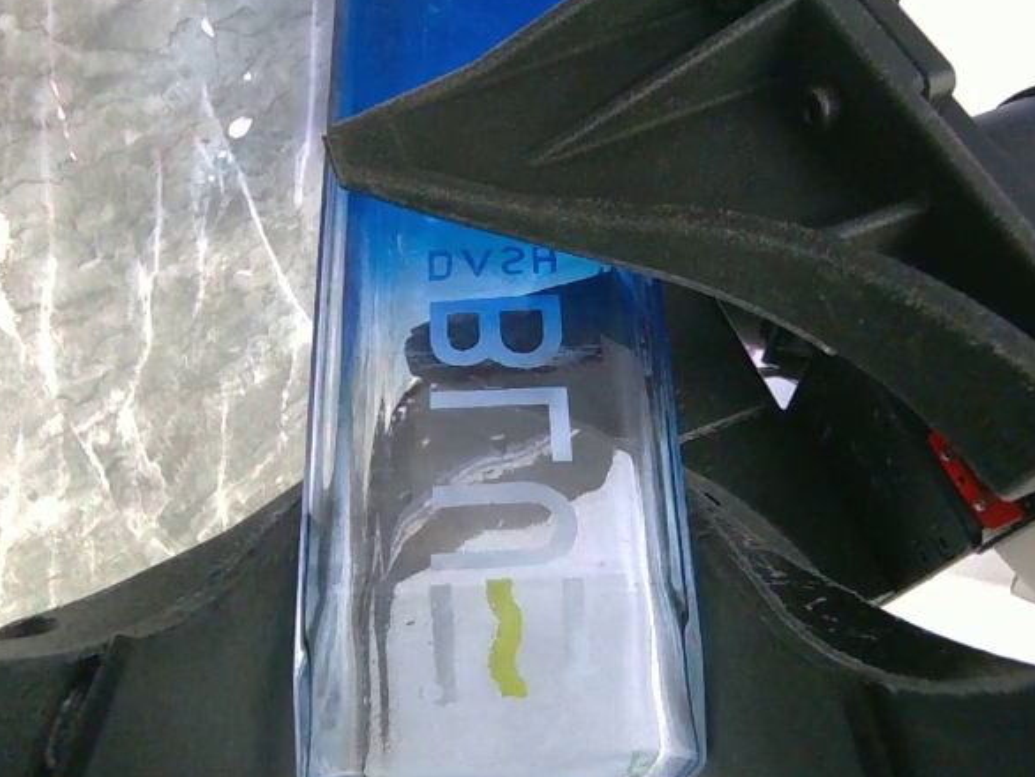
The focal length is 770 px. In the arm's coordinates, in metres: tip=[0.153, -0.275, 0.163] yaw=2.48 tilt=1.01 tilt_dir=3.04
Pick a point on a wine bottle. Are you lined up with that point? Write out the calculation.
Wine bottle: pixel (502, 507)
Going straight down, the gripper lands at: (126, 338)
Error right in the image: about -0.024 m, after correcting for the viewing angle (in raw pixels, the point is right of the landing spot)
Error up in the image: about 0.017 m, after correcting for the viewing angle (in raw pixels, the point is below the landing spot)
Image right, in the arm's axes = (cos(yaw), sin(yaw)) = (cos(2.48), sin(2.48)) = (-0.789, 0.614)
Image up, in the arm's axes = (-sin(yaw), cos(yaw)) = (-0.614, -0.789)
Move = error right * image right + error up * image up = -0.024 * (-0.789, 0.614) + 0.017 * (-0.614, -0.789) = (0.008, -0.028) m
Target = tip + move = (0.153, -0.275) + (0.008, -0.028) = (0.161, -0.303) m
Distance to move = sqrt(0.008^2 + (-0.028)^2) = 0.029 m
Lined up (within 0.02 m)? 0.029 >= 0.02, so no
